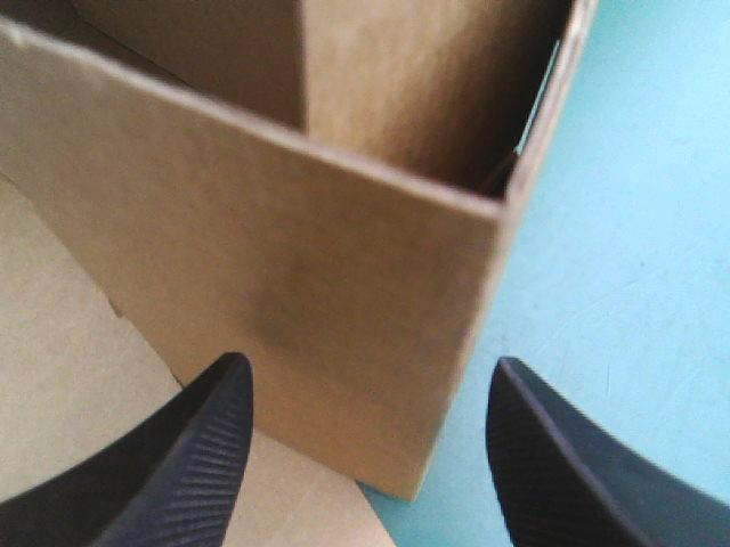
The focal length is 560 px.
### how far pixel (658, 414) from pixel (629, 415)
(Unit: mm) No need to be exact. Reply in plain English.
Approximately 12 millimetres.

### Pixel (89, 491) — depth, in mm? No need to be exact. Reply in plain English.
Roughly 70 millimetres.

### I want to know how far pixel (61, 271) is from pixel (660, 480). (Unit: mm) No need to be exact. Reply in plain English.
They're about 259 millimetres apart.

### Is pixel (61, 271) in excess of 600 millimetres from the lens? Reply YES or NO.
NO.

